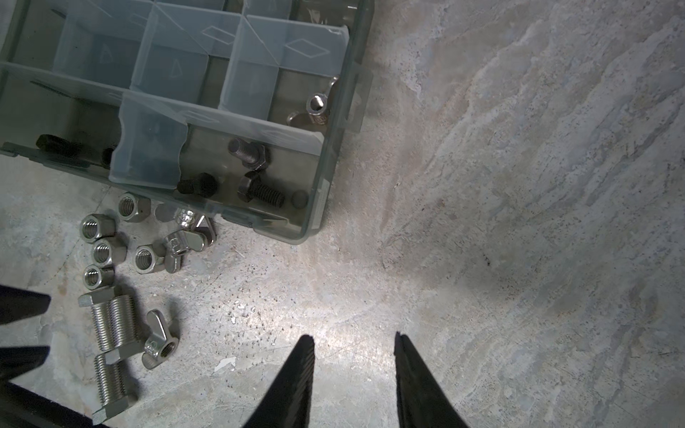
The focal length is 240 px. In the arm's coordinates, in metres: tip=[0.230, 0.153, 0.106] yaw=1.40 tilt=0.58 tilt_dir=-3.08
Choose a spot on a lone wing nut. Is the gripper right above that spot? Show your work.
Lone wing nut: at (314, 109)
Where the gripper would land: (367, 290)
Gap right in the picture ~ -0.043 m
Gap up in the picture ~ 0.141 m
Picture right, in the arm's axes = (cos(yaw), sin(yaw)) = (cos(1.40), sin(1.40)) = (0.170, 0.985)
Picture up, in the arm's axes = (-sin(yaw), cos(yaw)) = (-0.985, 0.170)
Move = gap right * picture right + gap up * picture up = -0.043 * (0.170, 0.985) + 0.141 * (-0.985, 0.170) = (-0.146, -0.018) m
New position = tip + move = (0.230, 0.153) + (-0.146, -0.018) = (0.084, 0.135) m
Distance to move = sqrt((-0.146)**2 + (-0.018)**2) = 0.147 m
Lined up (within 0.02 m)? 0.147 >= 0.02, so no
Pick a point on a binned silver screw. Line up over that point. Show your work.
Binned silver screw: at (248, 152)
Where the gripper would land: (367, 290)
Gap right in the picture ~ -0.090 m
Gap up in the picture ~ 0.101 m
Picture right, in the arm's axes = (cos(yaw), sin(yaw)) = (cos(1.40), sin(1.40)) = (0.170, 0.985)
Picture up, in the arm's axes = (-sin(yaw), cos(yaw)) = (-0.985, 0.170)
Move = gap right * picture right + gap up * picture up = -0.090 * (0.170, 0.985) + 0.101 * (-0.985, 0.170) = (-0.115, -0.071) m
New position = tip + move = (0.230, 0.153) + (-0.115, -0.071) = (0.115, 0.082) m
Distance to move = sqrt((-0.115)**2 + (-0.071)**2) = 0.135 m
Lined up already (within 0.02 m)? 0.135 >= 0.02, so no
